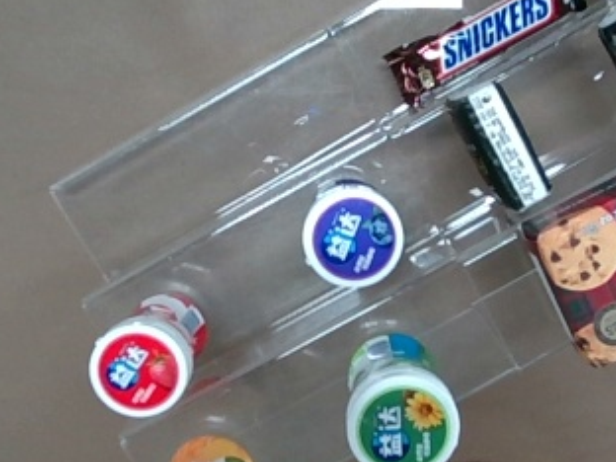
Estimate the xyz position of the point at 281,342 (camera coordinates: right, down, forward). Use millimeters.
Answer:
(-20, 84, 588)

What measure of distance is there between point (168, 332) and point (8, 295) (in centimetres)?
23.5

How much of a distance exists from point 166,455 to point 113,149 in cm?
22.8

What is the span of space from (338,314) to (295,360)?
0.05 metres

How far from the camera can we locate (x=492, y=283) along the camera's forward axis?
56.4 cm

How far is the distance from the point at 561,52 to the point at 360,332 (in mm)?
247

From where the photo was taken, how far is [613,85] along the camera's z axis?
55.7 centimetres

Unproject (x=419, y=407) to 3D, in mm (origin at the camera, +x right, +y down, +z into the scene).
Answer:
(53, 84, 368)

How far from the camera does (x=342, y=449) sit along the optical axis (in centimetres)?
50.8

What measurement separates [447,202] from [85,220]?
26.8 centimetres

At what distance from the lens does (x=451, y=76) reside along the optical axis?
43.4cm

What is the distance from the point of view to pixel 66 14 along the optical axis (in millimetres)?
573

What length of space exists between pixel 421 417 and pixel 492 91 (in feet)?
0.57

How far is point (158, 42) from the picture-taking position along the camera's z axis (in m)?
0.57

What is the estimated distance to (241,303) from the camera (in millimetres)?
594

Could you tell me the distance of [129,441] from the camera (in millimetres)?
544

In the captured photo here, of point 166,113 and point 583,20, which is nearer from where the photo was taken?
point 583,20

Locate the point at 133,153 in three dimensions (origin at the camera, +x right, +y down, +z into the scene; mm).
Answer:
(-126, -56, 578)

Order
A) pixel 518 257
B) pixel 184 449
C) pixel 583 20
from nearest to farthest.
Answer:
pixel 583 20 < pixel 184 449 < pixel 518 257

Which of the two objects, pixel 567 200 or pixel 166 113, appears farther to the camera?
pixel 166 113

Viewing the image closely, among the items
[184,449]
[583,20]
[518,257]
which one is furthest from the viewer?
[518,257]

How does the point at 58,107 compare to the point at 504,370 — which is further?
the point at 58,107

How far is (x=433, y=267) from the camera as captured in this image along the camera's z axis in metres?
0.56
